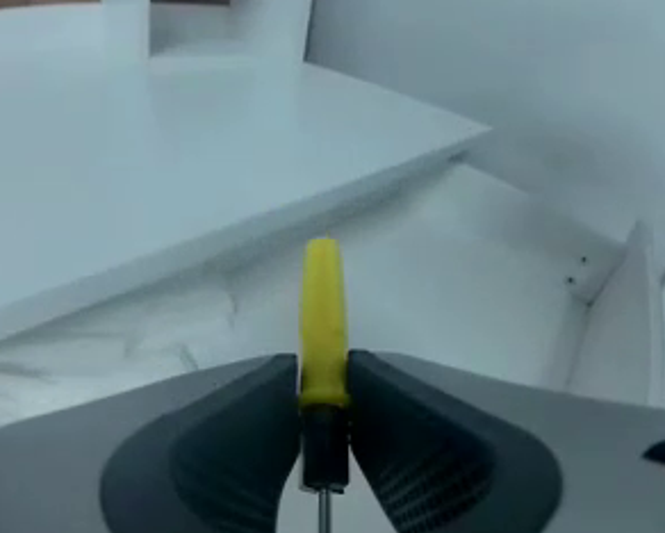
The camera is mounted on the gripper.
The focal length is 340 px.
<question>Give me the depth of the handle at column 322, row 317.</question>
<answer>Approximately 12.2 centimetres</answer>
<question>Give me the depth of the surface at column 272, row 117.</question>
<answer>Approximately 28.4 centimetres</answer>
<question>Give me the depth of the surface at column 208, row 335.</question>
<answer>Approximately 25.0 centimetres</answer>
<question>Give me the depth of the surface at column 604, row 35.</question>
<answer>Approximately 44.1 centimetres</answer>
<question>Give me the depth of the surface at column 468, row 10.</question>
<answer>Approximately 57.5 centimetres</answer>
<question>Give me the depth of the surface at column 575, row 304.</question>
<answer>Approximately 34.8 centimetres</answer>
